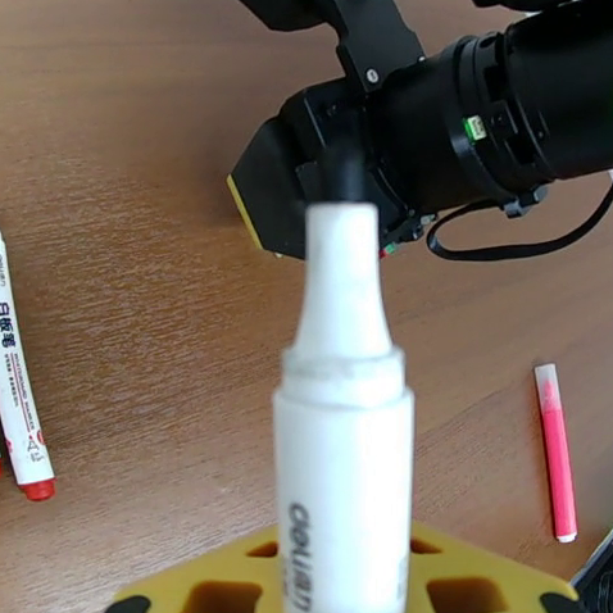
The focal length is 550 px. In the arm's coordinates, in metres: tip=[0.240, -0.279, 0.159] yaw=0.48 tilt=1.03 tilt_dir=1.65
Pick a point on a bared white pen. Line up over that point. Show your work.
Bared white pen: at (341, 462)
Where the gripper would land: (161, 503)
Gap right in the picture ≈ -0.031 m, ignoring height (the point only appears right of the landing spot because of the viewpoint)
Gap up in the picture ≈ 0.009 m
Picture right, in the arm's axes = (cos(yaw), sin(yaw)) = (cos(0.48), sin(0.48)) = (0.887, 0.462)
Picture up, in the arm's axes = (-sin(yaw), cos(yaw)) = (-0.462, 0.887)
Move = gap right × picture right + gap up × picture up = -0.031 × (0.887, 0.462) + 0.009 × (-0.462, 0.887) = (-0.032, -0.006) m
Goal = tip + move = (0.240, -0.279) + (-0.032, -0.006) = (0.208, -0.285) m
Length of the move = √((-0.032)² + (-0.006)²) = 0.033 m
Lined up to begin with (within 0.02 m)? 0.033 ≥ 0.02, so no
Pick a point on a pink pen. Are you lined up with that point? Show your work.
Pink pen: at (555, 450)
Where the gripper would land: (161, 503)
Gap right in the picture ≈ 0.264 m
Gap up in the picture ≈ 0.034 m
Picture right, in the arm's axes = (cos(yaw), sin(yaw)) = (cos(0.48), sin(0.48)) = (0.887, 0.462)
Picture up, in the arm's axes = (-sin(yaw), cos(yaw)) = (-0.462, 0.887)
Move = gap right × picture right + gap up × picture up = 0.264 × (0.887, 0.462) + 0.034 × (-0.462, 0.887) = (0.218, 0.152) m
Goal = tip + move = (0.240, -0.279) + (0.218, 0.152) = (0.458, -0.127) m
Length of the move = √(0.218² + 0.152²) = 0.266 m
Lined up (within 0.02 m)? 0.266 ≥ 0.02, so no
